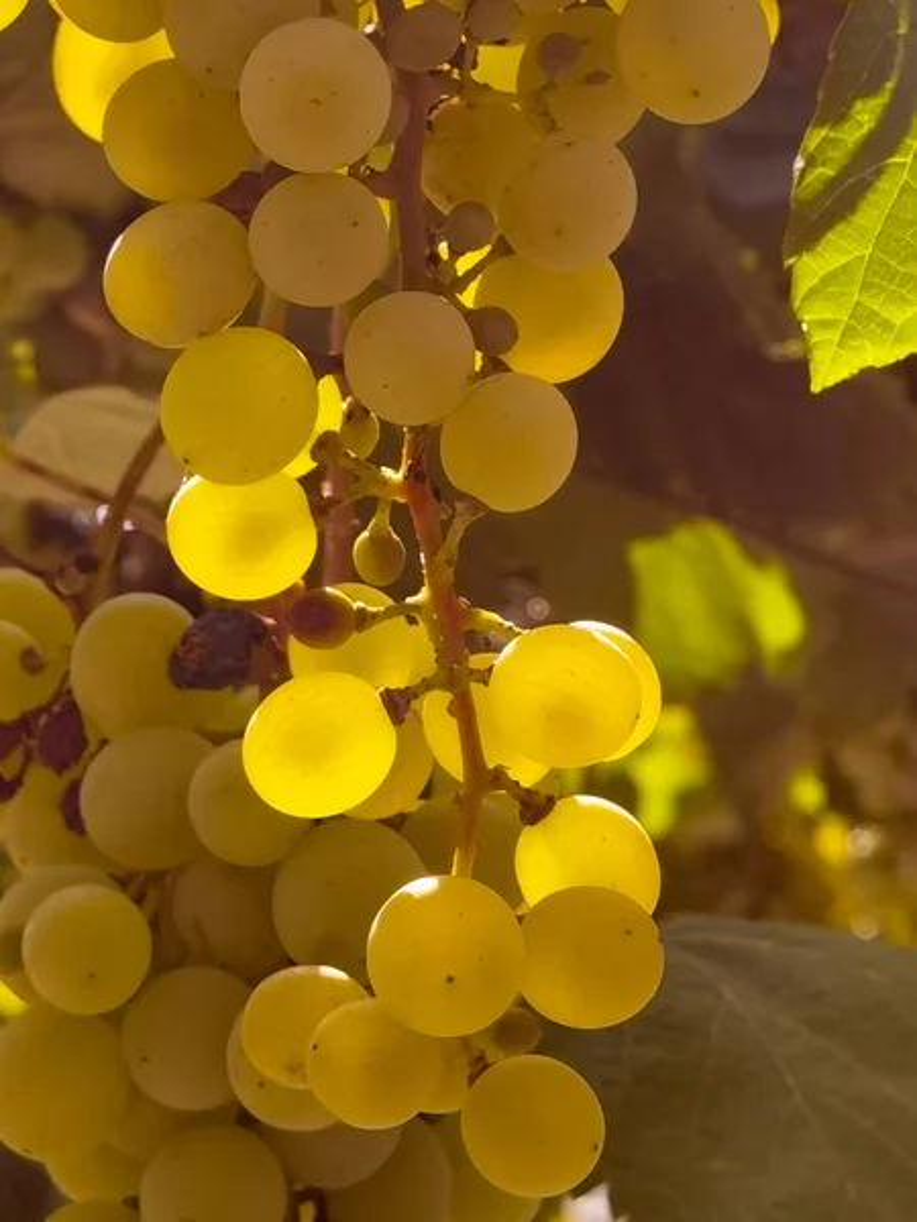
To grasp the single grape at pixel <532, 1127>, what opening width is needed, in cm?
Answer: 1.4 cm.
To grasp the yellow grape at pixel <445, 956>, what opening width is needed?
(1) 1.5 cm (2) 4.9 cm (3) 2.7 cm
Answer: 1
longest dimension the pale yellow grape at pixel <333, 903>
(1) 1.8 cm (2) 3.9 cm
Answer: 1
